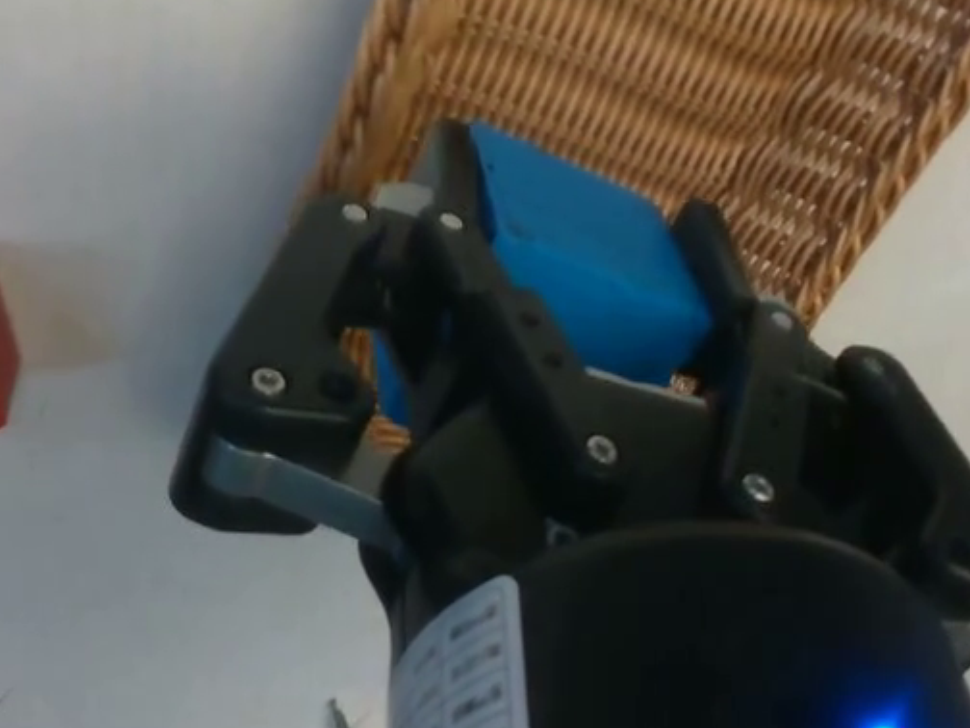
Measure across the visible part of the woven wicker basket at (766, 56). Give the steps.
Actual size ≈ 20.2 cm
Edges: (341, 106), (967, 106)
Size in the image = 967 − 341 = 626 px
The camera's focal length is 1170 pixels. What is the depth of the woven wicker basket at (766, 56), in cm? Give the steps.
Distance = focal length × actual size / size in the image = 1170 × 20.2 / 626 = 37.8 cm
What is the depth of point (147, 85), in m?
0.392
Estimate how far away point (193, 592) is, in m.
0.529
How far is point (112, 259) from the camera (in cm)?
42.7
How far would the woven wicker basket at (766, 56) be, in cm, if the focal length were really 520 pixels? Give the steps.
Distance = focal length × actual size / size in the image = 520 × 20.2 / 626 = 16.8 cm
